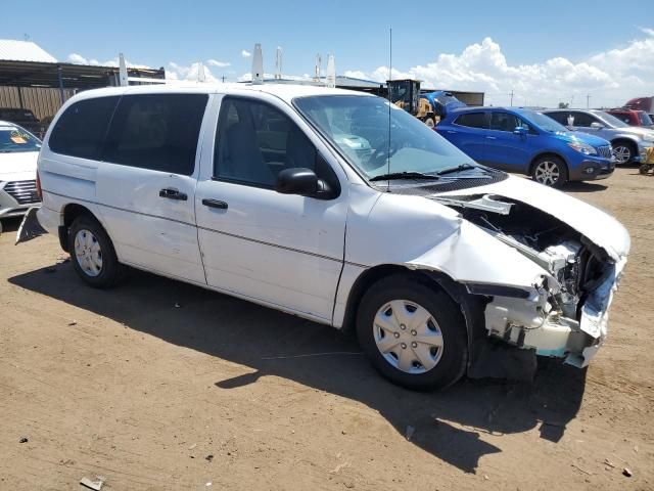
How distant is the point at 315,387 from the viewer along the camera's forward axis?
362 cm

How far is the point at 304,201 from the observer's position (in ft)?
12.0

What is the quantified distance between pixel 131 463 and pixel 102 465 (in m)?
0.15

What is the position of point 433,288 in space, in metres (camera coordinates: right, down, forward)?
(0.64, 0.26, 3.29)

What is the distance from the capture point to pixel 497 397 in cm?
348

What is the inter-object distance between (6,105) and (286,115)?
33654mm

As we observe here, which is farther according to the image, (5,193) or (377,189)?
(5,193)

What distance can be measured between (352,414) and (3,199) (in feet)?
22.0

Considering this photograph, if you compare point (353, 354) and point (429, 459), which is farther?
point (353, 354)

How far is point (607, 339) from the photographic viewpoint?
14.0 feet

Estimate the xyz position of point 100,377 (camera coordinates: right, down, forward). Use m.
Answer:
(-1.56, 0.91, 3.75)

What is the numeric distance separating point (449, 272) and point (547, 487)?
1180 mm

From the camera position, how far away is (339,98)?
430cm

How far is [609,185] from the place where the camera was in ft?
40.6

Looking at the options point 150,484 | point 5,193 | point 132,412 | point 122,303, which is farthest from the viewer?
point 5,193

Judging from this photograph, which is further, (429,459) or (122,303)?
(122,303)

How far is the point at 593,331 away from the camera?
3.09m

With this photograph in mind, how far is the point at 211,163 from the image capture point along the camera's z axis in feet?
13.6

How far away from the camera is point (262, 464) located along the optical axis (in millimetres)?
2859

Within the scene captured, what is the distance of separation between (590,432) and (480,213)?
143 cm

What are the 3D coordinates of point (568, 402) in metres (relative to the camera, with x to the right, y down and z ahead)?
(1.51, 0.98, 3.42)

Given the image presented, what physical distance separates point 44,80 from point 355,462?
29.5 m

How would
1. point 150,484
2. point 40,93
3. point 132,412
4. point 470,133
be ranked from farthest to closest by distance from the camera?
point 40,93, point 470,133, point 132,412, point 150,484
